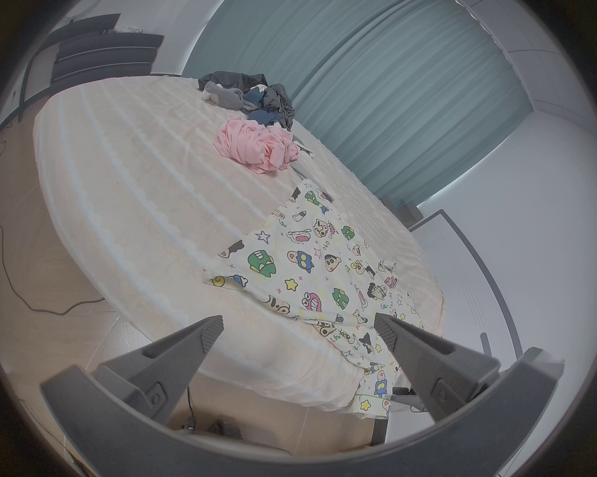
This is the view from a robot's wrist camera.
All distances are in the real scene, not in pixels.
straight-line distance the spot at <390, 107> to the spot at <280, 296> = 1743 mm
lens-to-spot at <383, 122> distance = 1177 mm
the spot at <441, 236> behind the spot at <224, 104> (depth) = 663 mm
farthest of the spot at <421, 161> and the spot at <390, 107> = the spot at <421, 161>
